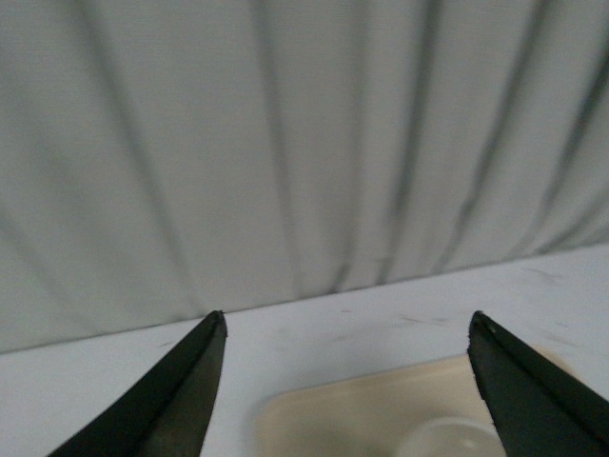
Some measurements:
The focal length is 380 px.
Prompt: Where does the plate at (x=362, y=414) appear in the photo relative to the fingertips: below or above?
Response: below

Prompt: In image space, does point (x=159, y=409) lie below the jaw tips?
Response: yes

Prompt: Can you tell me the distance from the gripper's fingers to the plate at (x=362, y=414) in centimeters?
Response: 28.6cm

